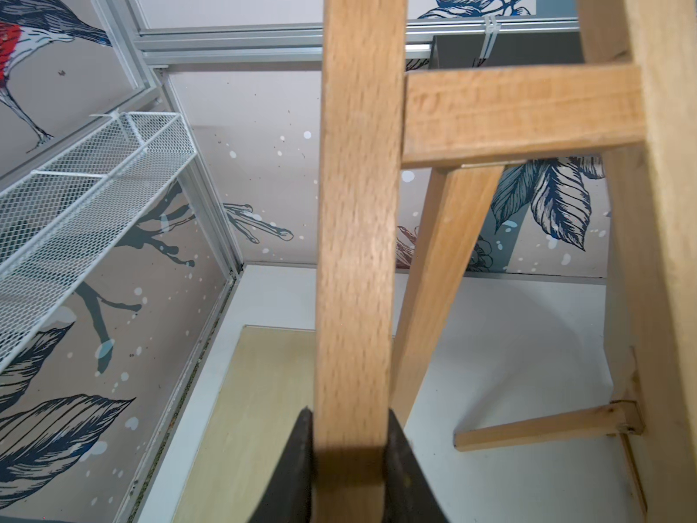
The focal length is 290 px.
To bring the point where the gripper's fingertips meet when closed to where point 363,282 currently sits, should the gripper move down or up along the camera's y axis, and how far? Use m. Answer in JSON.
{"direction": "up", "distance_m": 0.044}

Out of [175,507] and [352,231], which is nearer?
[352,231]

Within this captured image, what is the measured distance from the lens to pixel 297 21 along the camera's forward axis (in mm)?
387

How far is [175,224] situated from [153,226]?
0.053 metres

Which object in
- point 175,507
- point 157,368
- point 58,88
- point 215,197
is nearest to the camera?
point 58,88

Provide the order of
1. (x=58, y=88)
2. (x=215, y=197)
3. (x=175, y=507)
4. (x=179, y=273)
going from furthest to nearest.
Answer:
1. (x=215, y=197)
2. (x=179, y=273)
3. (x=175, y=507)
4. (x=58, y=88)

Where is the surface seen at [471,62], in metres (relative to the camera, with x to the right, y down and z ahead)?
(0.155, -0.234, 0.367)

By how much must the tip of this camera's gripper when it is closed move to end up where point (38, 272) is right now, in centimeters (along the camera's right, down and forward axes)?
(-26.7, -4.0, 15.4)

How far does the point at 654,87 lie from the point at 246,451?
523mm

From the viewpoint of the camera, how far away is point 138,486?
1.501 ft

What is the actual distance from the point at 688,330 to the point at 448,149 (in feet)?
0.272

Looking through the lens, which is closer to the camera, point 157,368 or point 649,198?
point 649,198

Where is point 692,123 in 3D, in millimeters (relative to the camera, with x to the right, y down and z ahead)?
(88, -33, 76)

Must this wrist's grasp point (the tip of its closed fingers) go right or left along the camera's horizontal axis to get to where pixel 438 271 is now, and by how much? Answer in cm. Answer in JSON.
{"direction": "right", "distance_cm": 3.8}

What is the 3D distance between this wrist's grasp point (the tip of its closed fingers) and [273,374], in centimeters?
45.4

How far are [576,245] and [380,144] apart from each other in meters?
0.716

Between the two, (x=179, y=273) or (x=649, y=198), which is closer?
(x=649, y=198)

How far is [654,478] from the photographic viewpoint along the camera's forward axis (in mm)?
105

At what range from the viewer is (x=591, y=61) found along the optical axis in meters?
0.088

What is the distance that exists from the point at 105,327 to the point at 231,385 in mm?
201

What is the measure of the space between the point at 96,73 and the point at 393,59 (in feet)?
1.589

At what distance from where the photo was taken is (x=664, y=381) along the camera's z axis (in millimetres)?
92

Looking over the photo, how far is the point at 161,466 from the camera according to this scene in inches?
16.87

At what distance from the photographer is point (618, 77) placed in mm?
73

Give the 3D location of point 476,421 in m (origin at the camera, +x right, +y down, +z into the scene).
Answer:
(0.194, 0.227, 0.454)

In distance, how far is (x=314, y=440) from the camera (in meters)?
0.074

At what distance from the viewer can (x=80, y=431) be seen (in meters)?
0.376
